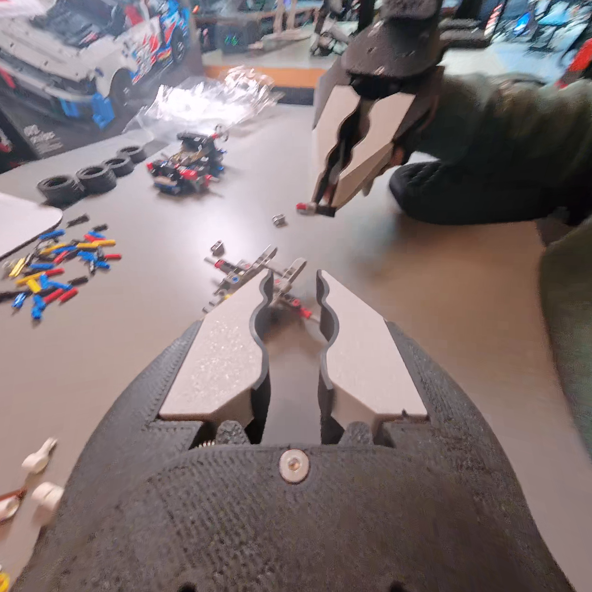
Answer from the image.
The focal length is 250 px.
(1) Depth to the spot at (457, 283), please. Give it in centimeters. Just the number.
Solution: 23.1
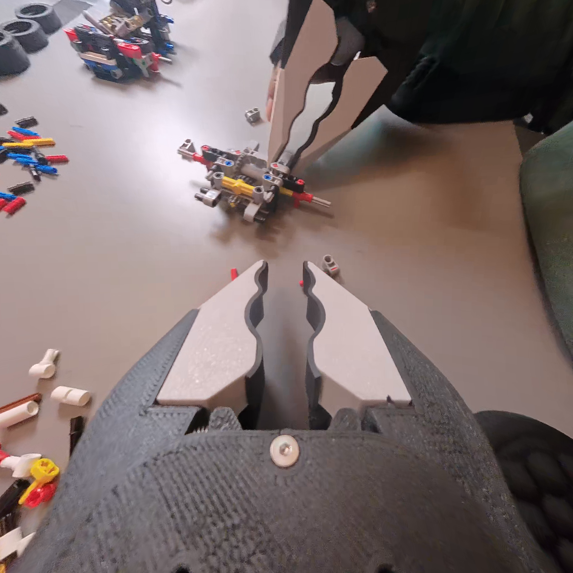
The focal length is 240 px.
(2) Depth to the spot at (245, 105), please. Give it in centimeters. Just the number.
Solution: 26.2
